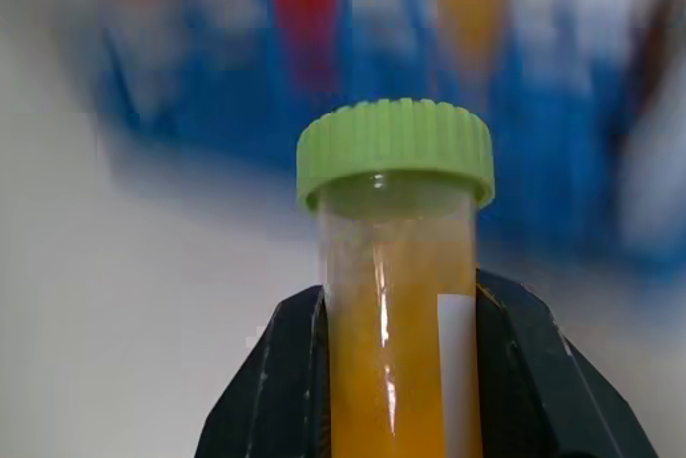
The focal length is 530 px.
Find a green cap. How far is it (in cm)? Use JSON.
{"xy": [407, 135], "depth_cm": 7.7}
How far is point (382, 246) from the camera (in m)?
0.079
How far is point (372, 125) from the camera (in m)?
0.077
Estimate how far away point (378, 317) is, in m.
0.079
